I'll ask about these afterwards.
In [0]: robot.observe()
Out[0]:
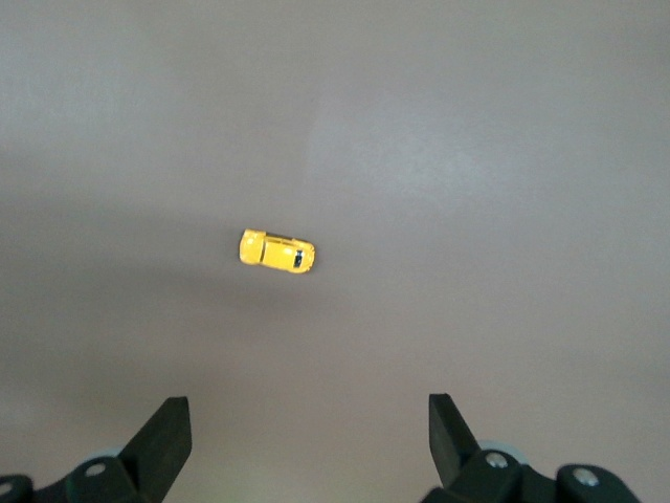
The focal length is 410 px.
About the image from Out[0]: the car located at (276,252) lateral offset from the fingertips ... left by 0.067m
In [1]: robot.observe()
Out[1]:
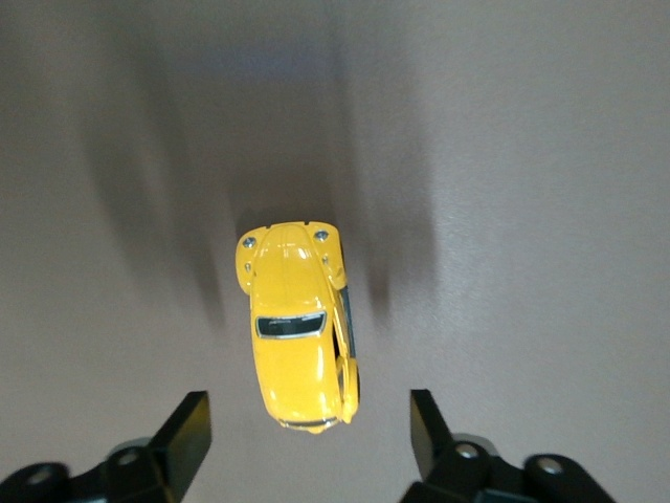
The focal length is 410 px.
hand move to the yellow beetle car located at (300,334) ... left by 0.004m, up by 0.030m, back by 0.006m
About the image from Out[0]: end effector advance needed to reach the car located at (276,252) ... 0.389m
